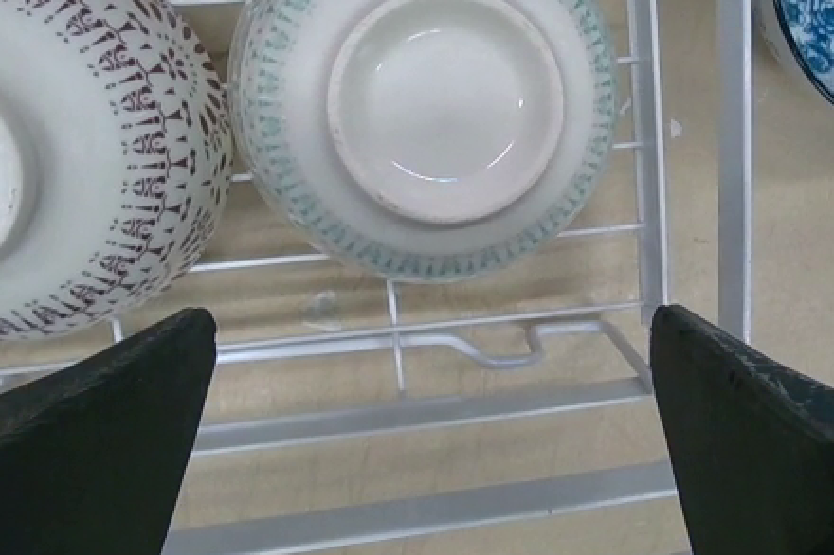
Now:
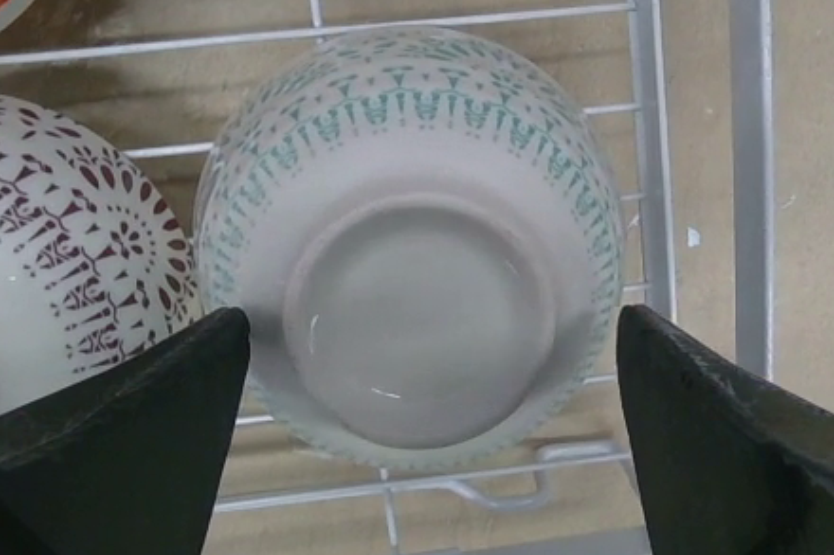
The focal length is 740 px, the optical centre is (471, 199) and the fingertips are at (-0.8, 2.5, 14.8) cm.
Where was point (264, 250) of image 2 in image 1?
[309, 45]
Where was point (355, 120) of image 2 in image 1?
out of view
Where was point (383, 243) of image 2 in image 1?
[415, 36]
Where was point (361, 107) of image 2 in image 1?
out of view
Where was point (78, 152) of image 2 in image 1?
out of view
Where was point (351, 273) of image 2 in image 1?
[385, 64]
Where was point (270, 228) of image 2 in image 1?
[314, 25]
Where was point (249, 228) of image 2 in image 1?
[294, 30]
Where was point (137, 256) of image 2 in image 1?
[182, 80]
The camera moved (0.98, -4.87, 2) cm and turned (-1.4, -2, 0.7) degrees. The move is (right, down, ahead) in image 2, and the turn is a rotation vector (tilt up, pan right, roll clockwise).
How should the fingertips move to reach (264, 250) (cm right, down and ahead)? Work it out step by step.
Same point in image 1: (309, 45)
Lens distortion: small
Corrected for the turn = (309, 45) rotated by (1.4, 2, -0.7) degrees = (333, 29)
Disparity in y = 29 − 250 = -221 px
Pixels from centre = 29 − 199 = -170 px
Depth = (focal length × move down − pixels from centre × move ahead) ÷ disparity = (740 × (-4.87) − (-170) × 2) ÷ (-221) = (-3603.8 − (-340)) ÷ (-221) = -3263.8 ÷ (-221) = 14.8 cm
Right of the camera = (x − centre x) × depth ÷ focal length = (264 − 471) × 14.8 ÷ 740 = -4.1 cm
Down from the camera = (y − centre y) × depth ÷ focal length = (250 − 199) × 14.8 ÷ 740 = 1.0 cm
From the fingertips = (right, down, depth) − fingertips = (-4.1, 1.0, 14.8) − (-0.8, 2.5, 14.8) = (-3.3, -1.5, 0.0) cm
Between the fingers? maybe
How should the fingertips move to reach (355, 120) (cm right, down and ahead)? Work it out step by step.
Same point in image 1: out of view, so can't triangulate
Depth ≈ 15.1 cm
Right of the camera = (x − centre x) × depth ÷ focal length = (355 − 471) × 15.1 ÷ 740 = -2.4 cm
Down from the camera = (y − centre y) × depth ÷ focal length = (120 − 199) × 15.1 ÷ 740 = -1.6 cm
From the fingertips = (right, down, depth) − fingertips = (-2.4, -1.6, 15.1) − (-0.8, 2.5, 14.8) = (-1.6, -4.1, 0.3) cm
Between the fingers? no
